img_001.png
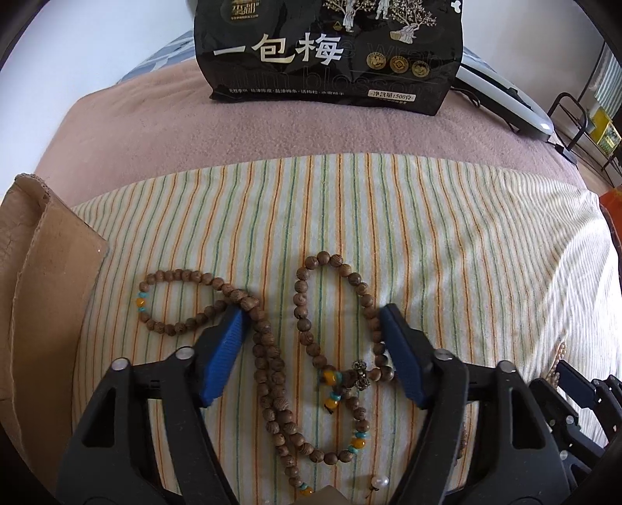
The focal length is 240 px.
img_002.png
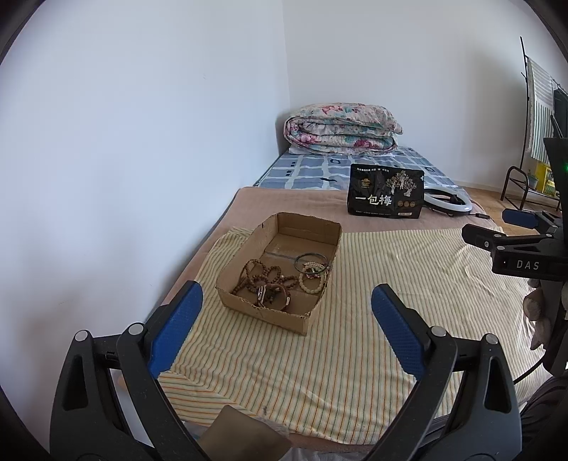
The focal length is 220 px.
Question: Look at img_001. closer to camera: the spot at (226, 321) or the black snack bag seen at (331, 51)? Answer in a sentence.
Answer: Between the spot at (226, 321) and the black snack bag seen at (331, 51), the lens is nearest to the spot at (226, 321).

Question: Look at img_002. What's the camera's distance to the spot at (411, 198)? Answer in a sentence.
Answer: The distance between the lens and the spot at (411, 198) is 56.5 cm.

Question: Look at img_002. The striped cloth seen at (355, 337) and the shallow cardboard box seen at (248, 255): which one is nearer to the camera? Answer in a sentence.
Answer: The nearer to the camera, of the striped cloth seen at (355, 337) and the shallow cardboard box seen at (248, 255), is the striped cloth.

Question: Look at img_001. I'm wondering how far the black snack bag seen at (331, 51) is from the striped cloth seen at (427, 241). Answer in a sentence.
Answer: The distance separating the striped cloth seen at (427, 241) and the black snack bag seen at (331, 51) is roughly 16.8 cm.

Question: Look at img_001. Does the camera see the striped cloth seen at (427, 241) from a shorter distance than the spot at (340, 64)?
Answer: Yes.

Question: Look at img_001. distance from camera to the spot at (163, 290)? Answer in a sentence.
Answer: The camera is separated from the spot at (163, 290) by 11.2 cm.

